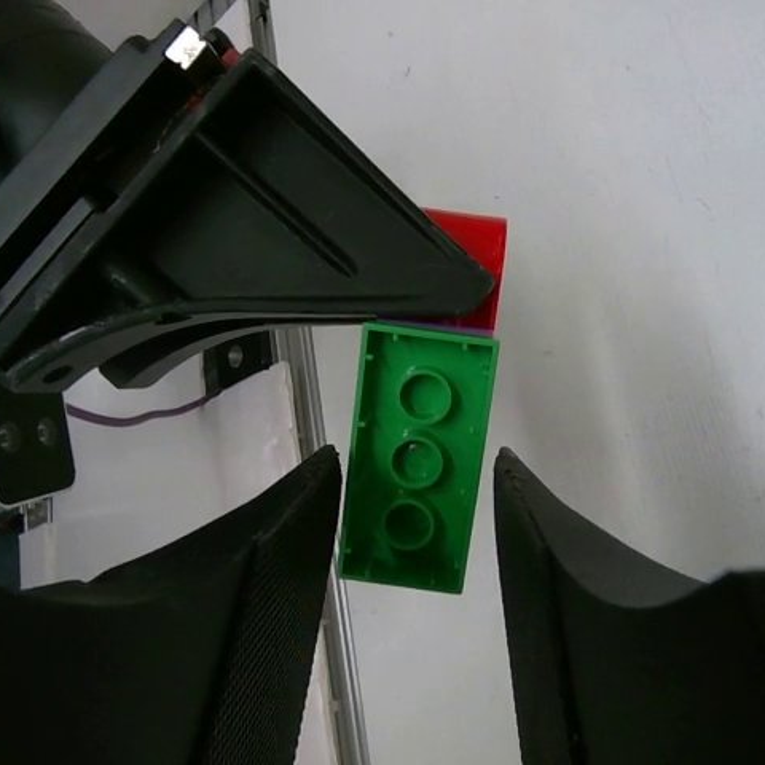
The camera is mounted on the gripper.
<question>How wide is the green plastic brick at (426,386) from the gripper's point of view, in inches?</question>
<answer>1.2 inches</answer>
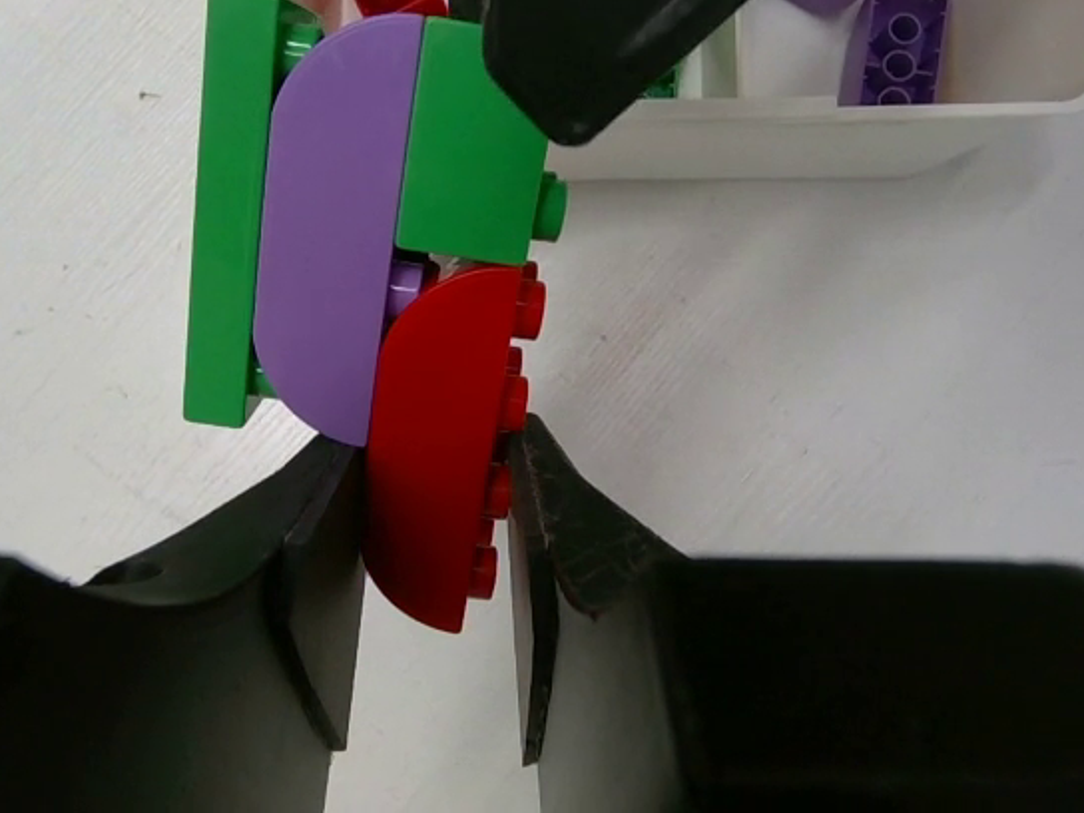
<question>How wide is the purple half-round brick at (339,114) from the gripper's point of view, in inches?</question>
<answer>0.7 inches</answer>
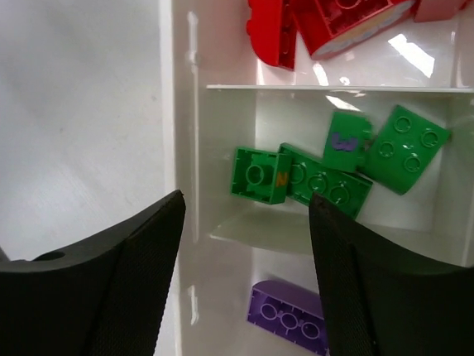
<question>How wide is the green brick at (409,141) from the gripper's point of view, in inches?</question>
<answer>1.2 inches</answer>
